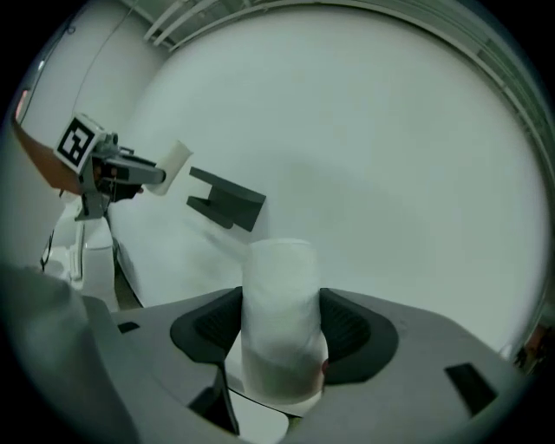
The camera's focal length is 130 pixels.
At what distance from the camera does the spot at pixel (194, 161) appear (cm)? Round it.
37 cm or so.
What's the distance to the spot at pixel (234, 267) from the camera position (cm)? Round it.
The spot at pixel (234, 267) sits about 34 cm away.
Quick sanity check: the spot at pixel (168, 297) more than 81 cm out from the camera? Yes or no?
no
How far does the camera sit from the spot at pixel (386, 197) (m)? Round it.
I'd say 0.24 m.
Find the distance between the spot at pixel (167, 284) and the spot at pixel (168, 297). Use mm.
approx 77 mm
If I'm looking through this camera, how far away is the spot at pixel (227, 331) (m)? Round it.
Close to 0.07 m.
